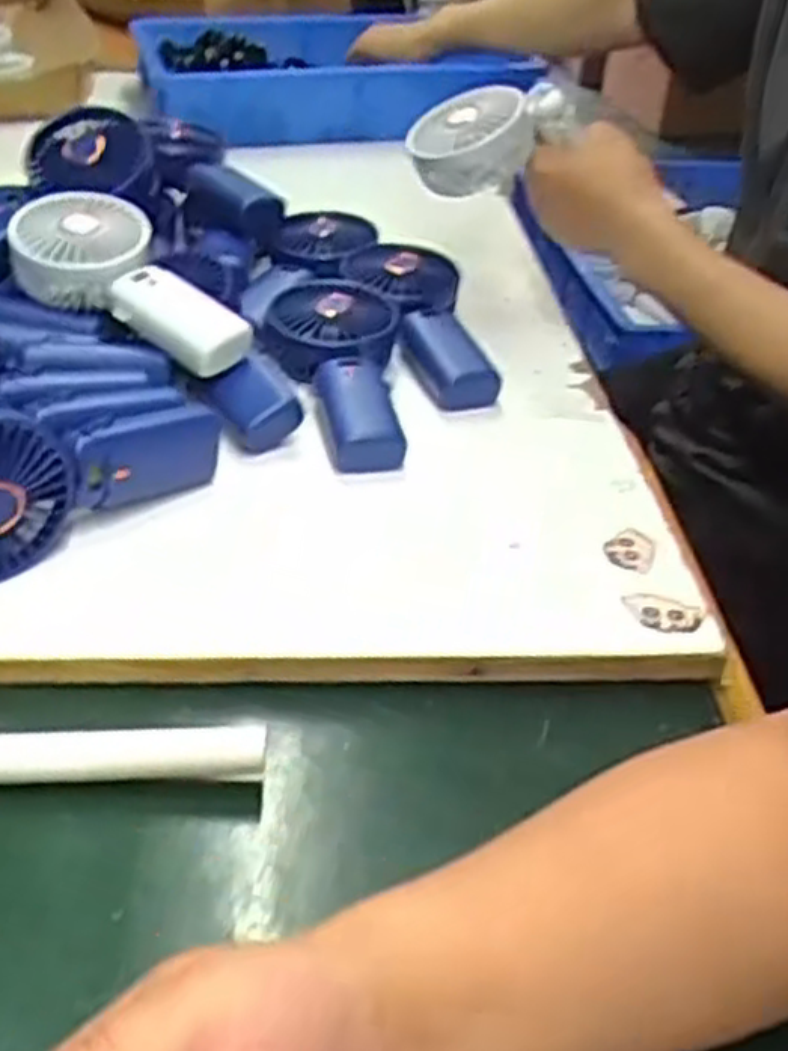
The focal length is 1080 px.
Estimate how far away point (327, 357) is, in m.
0.695
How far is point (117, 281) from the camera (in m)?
0.672
